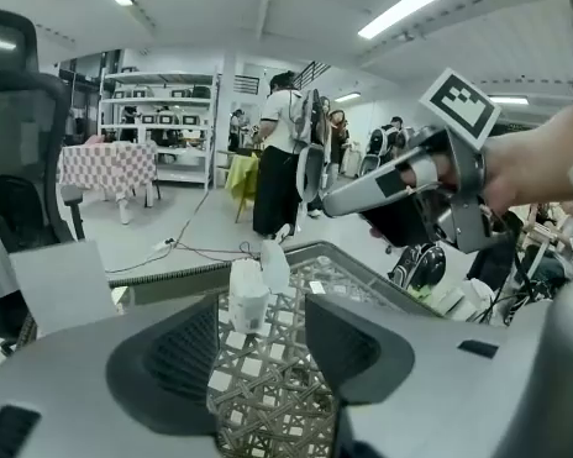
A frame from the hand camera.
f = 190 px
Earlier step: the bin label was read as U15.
How far does the camera sit from pixel (298, 279)? About 0.360 m.
As seen in the photo, which lies farther from the camera: the container at pixel (245, 296) or pixel (201, 91)? Pixel (201, 91).
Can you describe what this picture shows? A gripper's black fingers point at a white object by a woven-patterned surface, while a hand holds another gripper with a square marker on it and people stand in a bright room behind.
I want to know how far pixel (298, 279) is from the container at pixel (245, 296). About 0.171 m.
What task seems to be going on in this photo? Handling a white object with hand-held grippers
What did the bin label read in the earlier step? U15
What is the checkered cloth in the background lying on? The checkered cloth is draped over a table.
